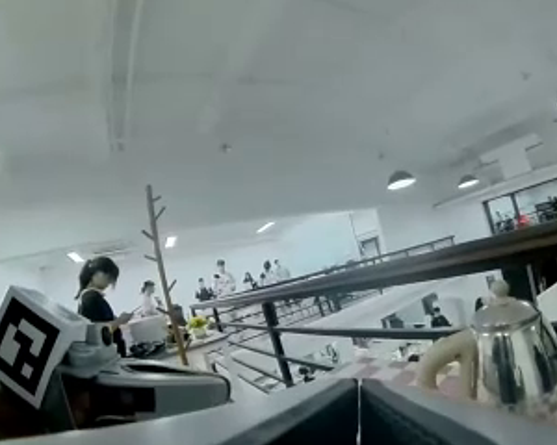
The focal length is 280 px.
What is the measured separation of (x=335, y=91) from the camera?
392.7 cm

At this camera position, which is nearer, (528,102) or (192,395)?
(192,395)

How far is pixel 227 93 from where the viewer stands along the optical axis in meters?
3.78

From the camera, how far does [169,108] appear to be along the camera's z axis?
148.61 inches

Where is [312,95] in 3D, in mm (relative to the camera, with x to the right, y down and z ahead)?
(436, -1879, 3986)

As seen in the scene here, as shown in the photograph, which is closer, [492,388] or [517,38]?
[492,388]

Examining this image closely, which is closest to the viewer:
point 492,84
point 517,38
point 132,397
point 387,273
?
point 132,397

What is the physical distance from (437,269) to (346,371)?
0.40 meters

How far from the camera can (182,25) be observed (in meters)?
2.61

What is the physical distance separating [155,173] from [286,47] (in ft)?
9.44

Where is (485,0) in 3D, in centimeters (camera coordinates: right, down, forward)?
(206.6, -258.8, 211.2)

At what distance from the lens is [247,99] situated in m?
3.95

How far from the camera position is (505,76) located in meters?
3.06

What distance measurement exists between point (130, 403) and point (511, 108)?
5812mm

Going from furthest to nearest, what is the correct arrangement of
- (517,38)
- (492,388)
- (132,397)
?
(517,38) → (492,388) → (132,397)

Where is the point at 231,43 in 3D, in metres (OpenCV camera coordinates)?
(-0.619, -2.002, 3.009)

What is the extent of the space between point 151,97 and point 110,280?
2.43m

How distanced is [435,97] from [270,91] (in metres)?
2.59

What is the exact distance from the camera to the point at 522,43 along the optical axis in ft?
7.95

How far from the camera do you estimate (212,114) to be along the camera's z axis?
4.13 metres

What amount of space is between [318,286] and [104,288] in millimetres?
1798

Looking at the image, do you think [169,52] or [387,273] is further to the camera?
[169,52]

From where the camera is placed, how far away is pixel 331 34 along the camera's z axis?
297.1 cm
